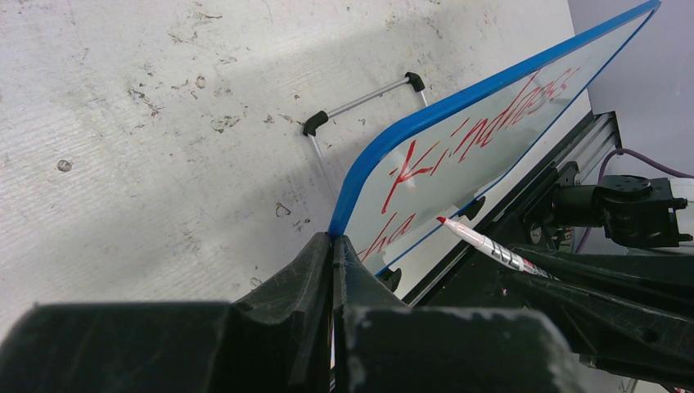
Prompt: Does the thin metal bar @ x=403, y=81 fall short of being as far from the camera as the marker @ x=475, y=239?
A) no B) yes
Response: A)

Prompt: Which way should a virtual pan shift the view, right or left, so that the marker @ x=475, y=239 drifts toward the edge?
A) left B) right
Response: A)

Prompt: Should someone push the marker @ x=475, y=239 rightward, as the camera sees it, to bring it within the gripper's reach?
A) yes B) no
Response: B)

Prompt: Gripper shoves the thin metal bar @ x=403, y=81 sideways, camera view: which way does it go, left or right?
A) right B) left
Response: A)

